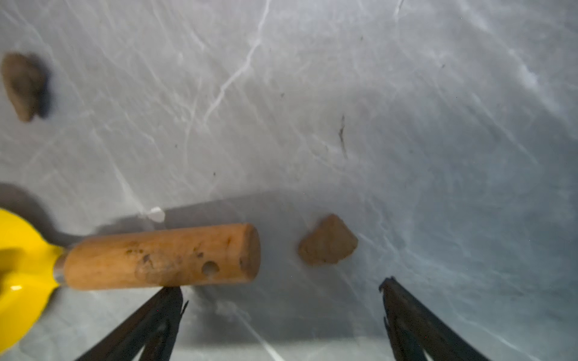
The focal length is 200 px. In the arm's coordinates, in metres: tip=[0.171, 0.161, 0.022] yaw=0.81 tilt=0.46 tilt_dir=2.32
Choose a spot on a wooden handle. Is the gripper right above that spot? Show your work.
Wooden handle: at (163, 254)
Where the gripper would land: (283, 277)
Gap right in the image ≈ -0.050 m
Gap up in the image ≈ 0.021 m
Image right, in the arm's axes = (cos(yaw), sin(yaw)) = (cos(0.81), sin(0.81)) = (0.689, 0.724)
Image up, in the arm's axes = (-sin(yaw), cos(yaw)) = (-0.724, 0.689)
Move = gap right × image right + gap up × image up = -0.050 × (0.689, 0.724) + 0.021 × (-0.724, 0.689) = (-0.050, -0.022) m
Goal = tip + move = (0.171, 0.161) + (-0.050, -0.022) = (0.121, 0.139) m
Length of the move = √((-0.050)² + (-0.022)²) = 0.055 m
Lined up (within 0.02 m)? 0.055 ≥ 0.02, so no
